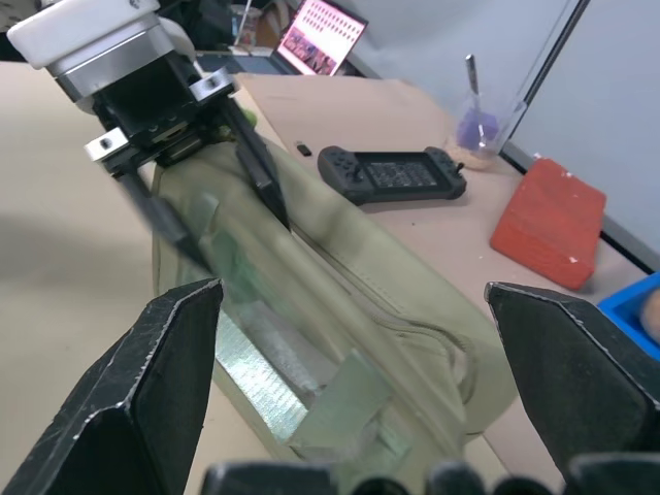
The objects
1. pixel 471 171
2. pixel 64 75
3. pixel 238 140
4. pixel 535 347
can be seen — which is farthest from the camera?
pixel 471 171

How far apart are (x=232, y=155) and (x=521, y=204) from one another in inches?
17.19

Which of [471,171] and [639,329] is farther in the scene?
[471,171]

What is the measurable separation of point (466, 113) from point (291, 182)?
0.517 m

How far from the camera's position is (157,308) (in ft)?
0.249

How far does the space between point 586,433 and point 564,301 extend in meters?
0.023

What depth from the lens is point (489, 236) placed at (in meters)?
0.532

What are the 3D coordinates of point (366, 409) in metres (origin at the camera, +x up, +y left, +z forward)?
(-0.069, -0.017, 0.173)

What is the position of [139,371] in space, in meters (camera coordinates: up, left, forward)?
(-0.019, 0.028, 0.061)

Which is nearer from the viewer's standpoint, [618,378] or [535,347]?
[618,378]

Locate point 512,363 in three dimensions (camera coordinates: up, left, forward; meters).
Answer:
(-0.026, -0.042, 0.092)

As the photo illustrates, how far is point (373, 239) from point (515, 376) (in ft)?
0.405

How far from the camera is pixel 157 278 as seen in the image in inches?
10.09

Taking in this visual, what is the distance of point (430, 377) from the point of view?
0.165 metres

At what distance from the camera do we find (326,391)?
0.183 metres

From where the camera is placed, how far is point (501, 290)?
0.319 feet

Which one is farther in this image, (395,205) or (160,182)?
(395,205)

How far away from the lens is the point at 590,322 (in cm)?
7.0

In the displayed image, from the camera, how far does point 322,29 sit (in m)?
1.070

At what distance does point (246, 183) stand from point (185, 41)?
0.257ft

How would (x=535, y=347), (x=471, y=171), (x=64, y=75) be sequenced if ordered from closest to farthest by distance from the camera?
(x=535, y=347), (x=64, y=75), (x=471, y=171)

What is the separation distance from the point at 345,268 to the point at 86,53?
146 mm

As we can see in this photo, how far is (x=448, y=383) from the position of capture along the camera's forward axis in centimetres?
16.6
